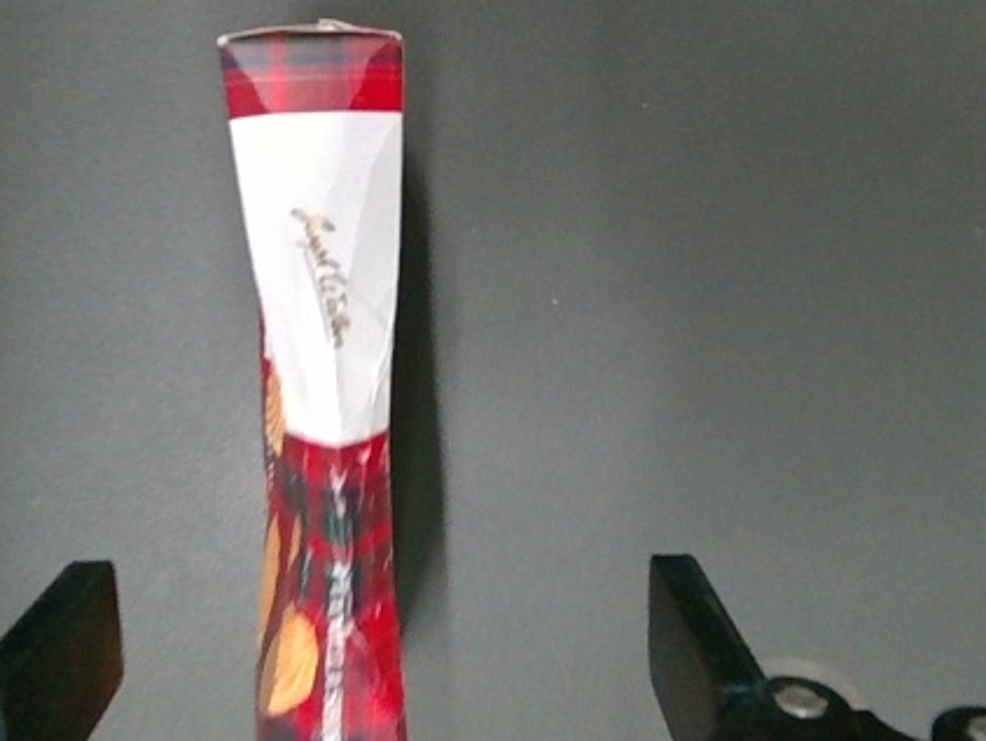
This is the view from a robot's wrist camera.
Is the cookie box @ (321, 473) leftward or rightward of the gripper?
left
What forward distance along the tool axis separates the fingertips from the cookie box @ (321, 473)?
3.8 centimeters
